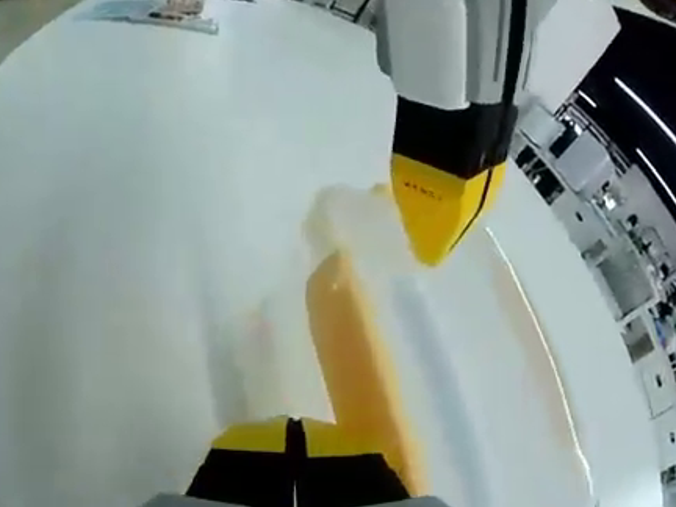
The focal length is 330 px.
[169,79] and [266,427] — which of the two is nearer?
[266,427]

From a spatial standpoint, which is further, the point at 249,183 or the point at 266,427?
the point at 249,183

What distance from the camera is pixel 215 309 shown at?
15.7 centimetres

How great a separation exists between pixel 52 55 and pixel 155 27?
19.7 centimetres

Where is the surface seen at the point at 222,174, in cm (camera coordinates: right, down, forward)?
(-8.1, -5.8, 22.2)

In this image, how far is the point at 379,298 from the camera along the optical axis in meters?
0.221

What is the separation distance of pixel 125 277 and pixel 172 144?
0.405ft

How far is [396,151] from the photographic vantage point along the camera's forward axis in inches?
3.83

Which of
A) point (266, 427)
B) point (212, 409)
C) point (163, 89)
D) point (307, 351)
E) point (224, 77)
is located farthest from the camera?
point (224, 77)

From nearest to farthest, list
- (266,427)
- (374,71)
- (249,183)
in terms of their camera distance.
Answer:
(266,427) → (249,183) → (374,71)

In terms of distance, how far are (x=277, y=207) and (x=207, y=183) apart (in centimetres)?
5.2

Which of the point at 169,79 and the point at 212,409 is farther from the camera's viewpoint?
the point at 169,79

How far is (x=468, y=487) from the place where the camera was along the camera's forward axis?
0.159m

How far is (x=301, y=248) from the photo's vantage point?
0.214m

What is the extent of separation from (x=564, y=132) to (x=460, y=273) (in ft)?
8.802

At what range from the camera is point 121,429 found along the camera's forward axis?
0.099m

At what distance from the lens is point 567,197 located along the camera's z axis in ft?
6.053

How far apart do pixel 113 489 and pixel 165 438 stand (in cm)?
3.3

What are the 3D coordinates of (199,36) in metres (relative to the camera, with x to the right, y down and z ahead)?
(-0.200, -0.343, 0.399)

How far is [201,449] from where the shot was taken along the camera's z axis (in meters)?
0.111

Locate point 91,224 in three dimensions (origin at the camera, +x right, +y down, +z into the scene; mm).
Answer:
(-135, -19, 146)

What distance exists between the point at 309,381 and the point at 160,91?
28.8 centimetres

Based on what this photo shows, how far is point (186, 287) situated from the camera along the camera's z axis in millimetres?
156
